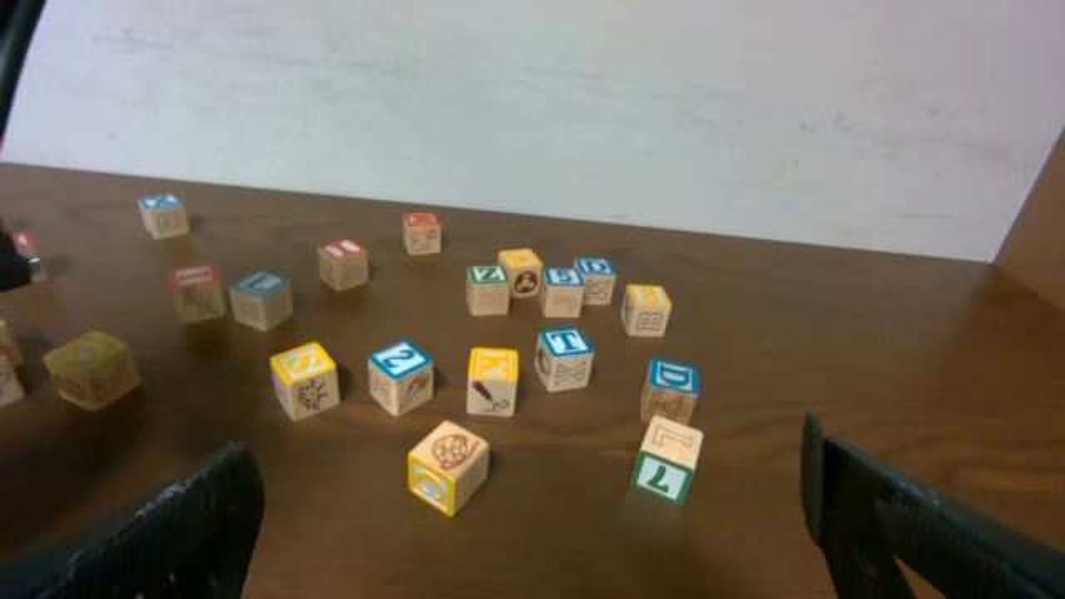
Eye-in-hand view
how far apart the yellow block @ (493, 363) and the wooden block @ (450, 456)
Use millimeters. About 78mm, straight-line.
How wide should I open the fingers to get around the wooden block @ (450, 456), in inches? 1.5in or so.
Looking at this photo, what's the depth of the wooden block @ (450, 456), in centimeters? Looks like 27.0cm.
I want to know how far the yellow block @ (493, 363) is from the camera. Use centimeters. The camera is 33.6cm from the yellow block @ (493, 363).
